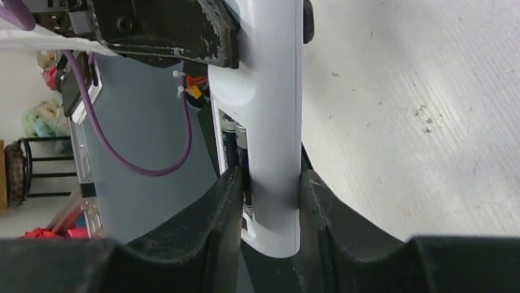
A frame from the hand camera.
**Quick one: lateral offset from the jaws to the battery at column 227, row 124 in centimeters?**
1.7 centimetres to the left

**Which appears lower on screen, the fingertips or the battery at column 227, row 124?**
the fingertips

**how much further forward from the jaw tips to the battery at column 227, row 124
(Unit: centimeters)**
about 1.1 centimetres

